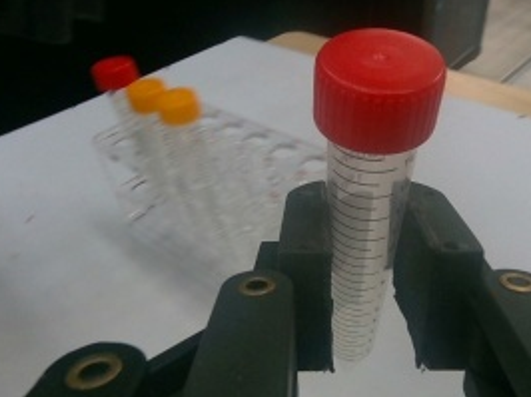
First claim: the red cap at (380, 70) is not nearer the camera than the orange cap at (180, 108). Second claim: the orange cap at (180, 108) is not nearer the camera than the red cap at (380, 70). Which is accurate, the second claim or the first claim?
the second claim
If you ran np.flipud on the photo, which side would the orange cap at (180, 108) appear on, right or left?
left
A horizontal scan of the image sees the red cap at (380, 70) before the orange cap at (180, 108). At which edge, right or left, does the scan finish?
left
